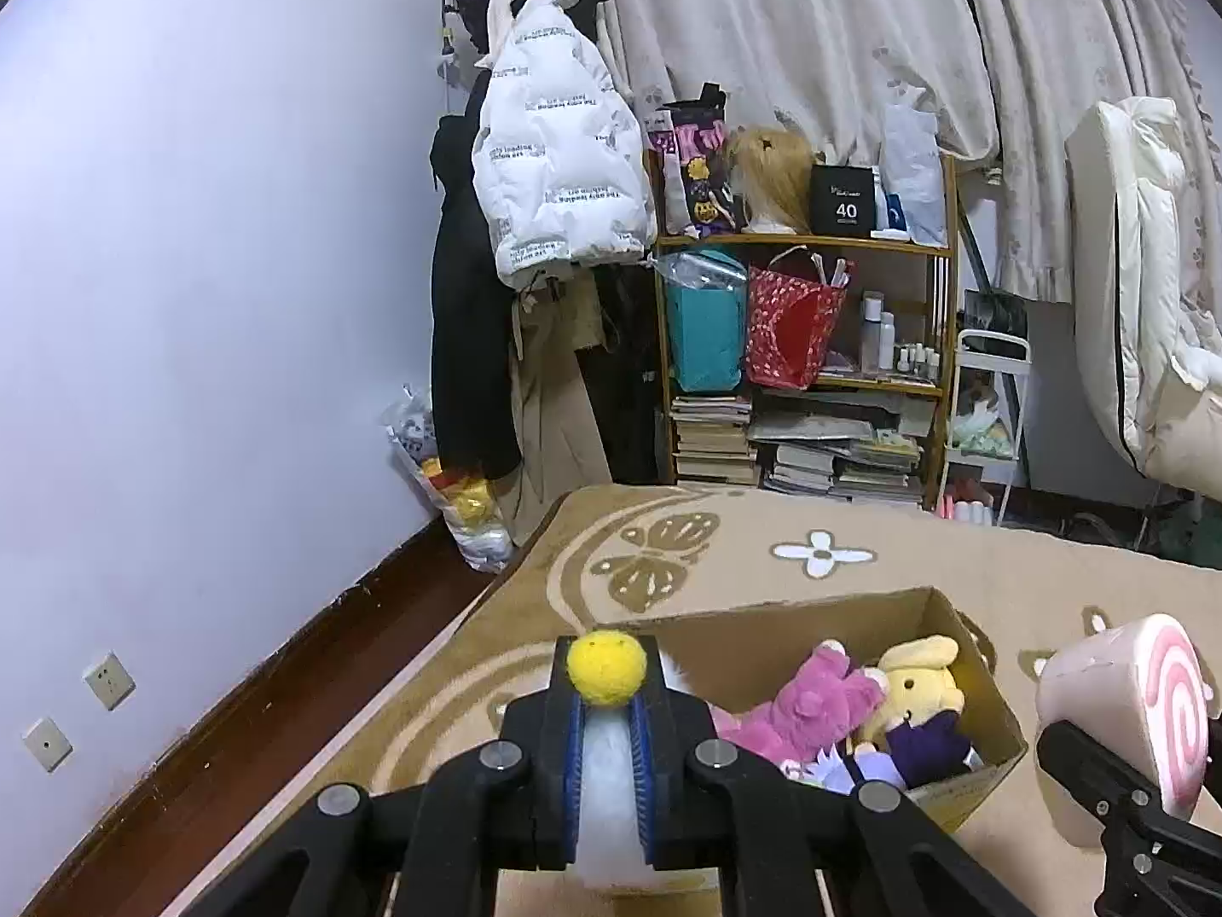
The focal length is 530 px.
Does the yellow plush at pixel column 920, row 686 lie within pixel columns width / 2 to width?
yes
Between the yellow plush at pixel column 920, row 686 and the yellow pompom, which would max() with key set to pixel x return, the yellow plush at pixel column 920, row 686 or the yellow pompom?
the yellow plush
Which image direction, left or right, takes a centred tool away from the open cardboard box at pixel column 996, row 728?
left
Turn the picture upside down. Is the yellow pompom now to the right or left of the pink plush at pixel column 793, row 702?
right
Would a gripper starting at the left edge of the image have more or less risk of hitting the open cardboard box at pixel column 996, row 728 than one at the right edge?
less
